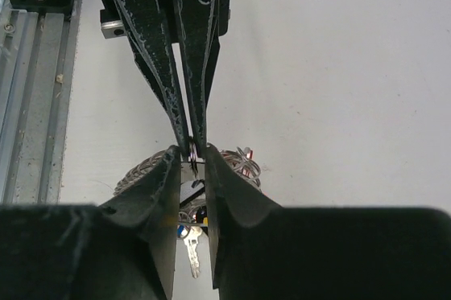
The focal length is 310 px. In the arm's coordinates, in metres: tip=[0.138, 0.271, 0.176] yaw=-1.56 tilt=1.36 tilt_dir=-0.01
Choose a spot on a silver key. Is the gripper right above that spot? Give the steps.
Silver key: at (196, 232)
Going straight down, the gripper lands at: (190, 160)
Gap right in the image ≈ 0.024 m
Gap up in the image ≈ -0.016 m
Image right, in the arm's axes = (cos(yaw), sin(yaw)) = (cos(-1.56), sin(-1.56)) = (0.011, -1.000)
Image up, in the arm's axes = (-sin(yaw), cos(yaw)) = (1.000, 0.011)
Move = gap right × image right + gap up × image up = 0.024 × (0.011, -1.000) + (-0.016) × (1.000, 0.011) = (-0.016, -0.024) m
Goal = tip + move = (0.138, 0.271) + (-0.016, -0.024) = (0.122, 0.247) m
Length of the move = √((-0.016)² + (-0.024)²) = 0.029 m
Lined up (within 0.02 m)? 0.029 ≥ 0.02, so no
